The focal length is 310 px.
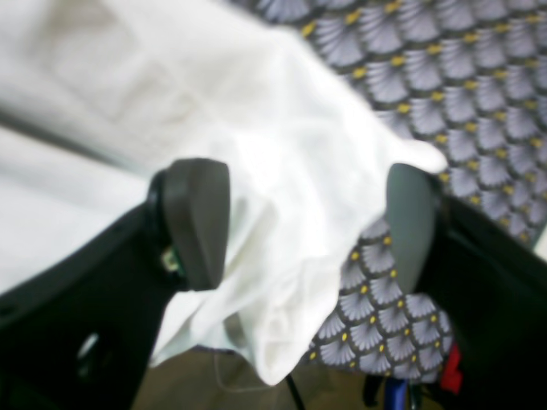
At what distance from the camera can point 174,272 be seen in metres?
0.087

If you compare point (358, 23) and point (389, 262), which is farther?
point (389, 262)

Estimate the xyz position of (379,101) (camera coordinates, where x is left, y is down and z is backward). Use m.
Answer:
(-0.063, -0.062, -0.180)

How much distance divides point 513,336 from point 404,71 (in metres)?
0.165

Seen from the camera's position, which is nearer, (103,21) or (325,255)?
(103,21)

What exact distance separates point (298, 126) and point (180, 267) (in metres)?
0.099

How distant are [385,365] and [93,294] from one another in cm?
24.4

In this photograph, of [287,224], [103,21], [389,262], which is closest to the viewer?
[103,21]

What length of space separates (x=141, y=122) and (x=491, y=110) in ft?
0.726

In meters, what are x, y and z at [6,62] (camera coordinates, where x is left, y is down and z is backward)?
(0.107, -0.057, -0.137)

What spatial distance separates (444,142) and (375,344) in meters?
0.159

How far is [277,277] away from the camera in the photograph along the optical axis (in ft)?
0.596

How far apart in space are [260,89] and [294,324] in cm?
14.0

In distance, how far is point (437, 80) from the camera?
18.6cm

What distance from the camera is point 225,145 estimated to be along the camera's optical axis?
0.164m

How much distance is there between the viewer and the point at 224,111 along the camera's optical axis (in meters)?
0.158

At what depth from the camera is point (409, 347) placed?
0.807ft

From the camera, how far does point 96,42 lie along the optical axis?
14.3cm

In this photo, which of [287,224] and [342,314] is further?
[342,314]

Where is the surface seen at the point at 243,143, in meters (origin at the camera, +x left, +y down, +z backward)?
(0.015, -0.032, -0.164)

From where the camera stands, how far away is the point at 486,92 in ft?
0.648

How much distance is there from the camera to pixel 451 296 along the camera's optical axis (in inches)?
2.90

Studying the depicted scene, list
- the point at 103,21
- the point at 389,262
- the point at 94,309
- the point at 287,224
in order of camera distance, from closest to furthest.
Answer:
the point at 94,309 < the point at 103,21 < the point at 287,224 < the point at 389,262
